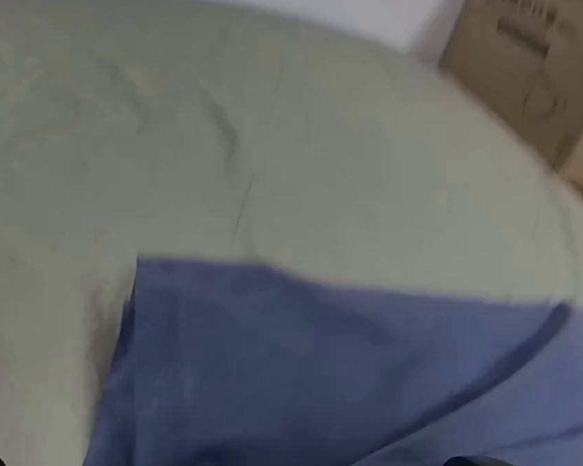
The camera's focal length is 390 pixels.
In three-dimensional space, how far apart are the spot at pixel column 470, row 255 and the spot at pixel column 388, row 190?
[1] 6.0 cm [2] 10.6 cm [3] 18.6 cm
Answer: 2
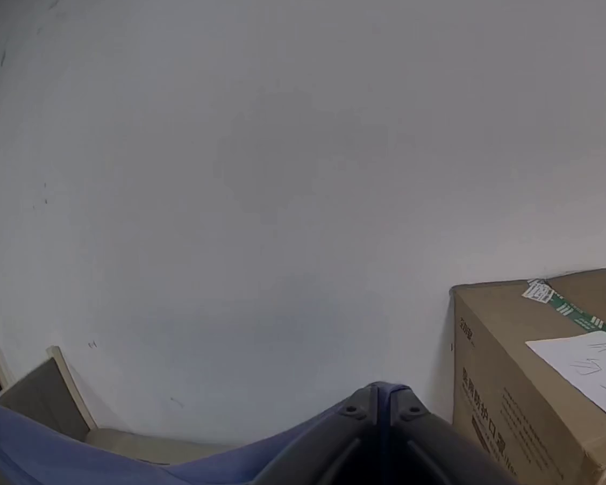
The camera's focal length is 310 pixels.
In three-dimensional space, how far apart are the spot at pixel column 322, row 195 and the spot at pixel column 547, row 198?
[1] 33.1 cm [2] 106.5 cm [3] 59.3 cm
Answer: 3
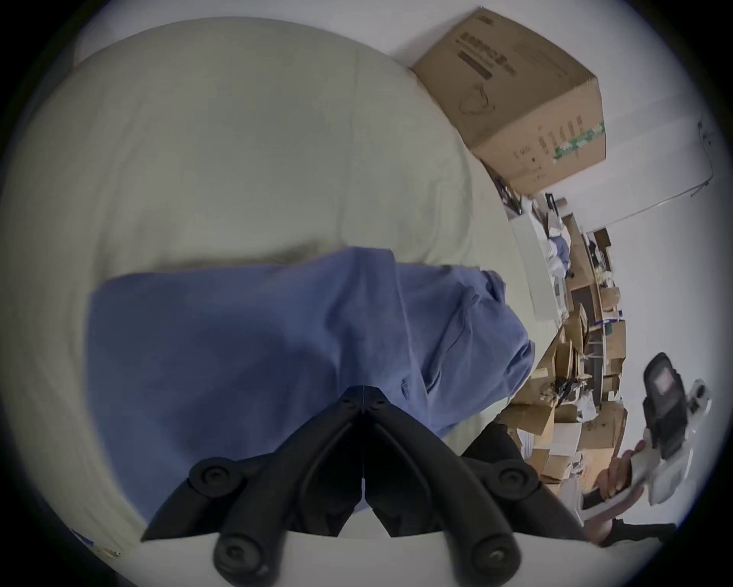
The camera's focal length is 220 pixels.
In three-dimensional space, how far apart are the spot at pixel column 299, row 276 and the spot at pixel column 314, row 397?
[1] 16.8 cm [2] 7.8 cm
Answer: 2
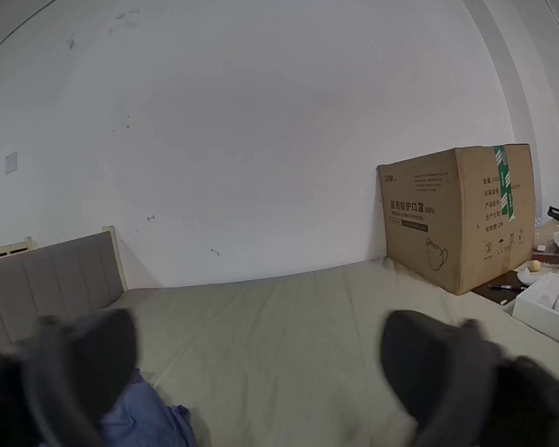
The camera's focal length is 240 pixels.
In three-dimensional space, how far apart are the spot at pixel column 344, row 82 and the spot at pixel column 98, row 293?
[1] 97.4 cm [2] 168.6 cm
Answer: 2
